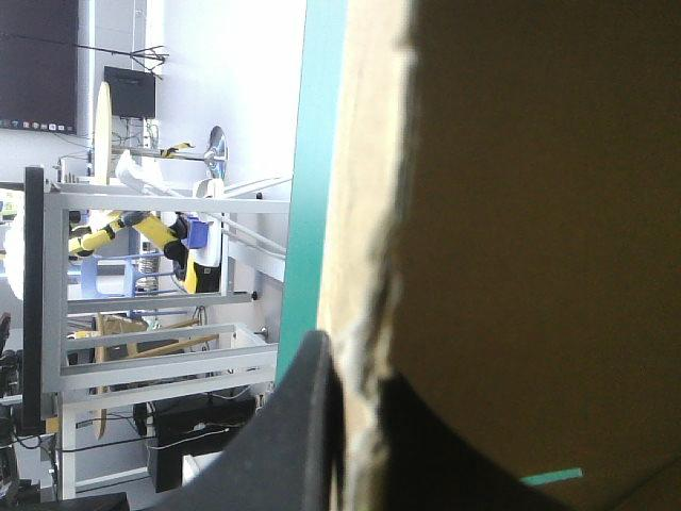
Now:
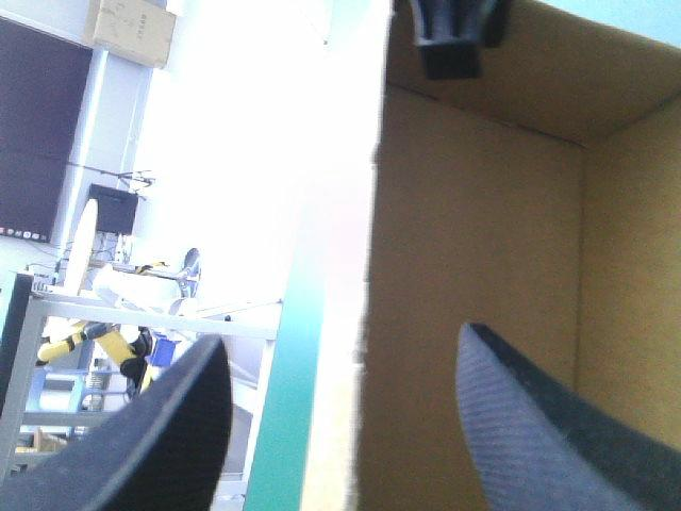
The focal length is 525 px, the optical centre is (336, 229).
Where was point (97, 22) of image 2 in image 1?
out of view
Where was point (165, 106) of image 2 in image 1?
out of view
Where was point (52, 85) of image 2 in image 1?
out of view
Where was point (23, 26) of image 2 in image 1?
out of view
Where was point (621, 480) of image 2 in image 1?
on the gripper
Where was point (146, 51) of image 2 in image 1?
out of view
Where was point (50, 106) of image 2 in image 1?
out of view
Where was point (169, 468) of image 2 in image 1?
on the gripper
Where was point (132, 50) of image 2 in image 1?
out of view
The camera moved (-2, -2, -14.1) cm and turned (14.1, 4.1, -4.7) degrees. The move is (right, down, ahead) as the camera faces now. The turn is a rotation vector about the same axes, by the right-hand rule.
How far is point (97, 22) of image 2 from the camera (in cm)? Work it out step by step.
Match in image 1: out of view, so can't triangulate
Depth ≈ 404.1 cm
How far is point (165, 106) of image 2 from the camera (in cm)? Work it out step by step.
Match in image 1: out of view, so can't triangulate
Depth ≈ 463.7 cm
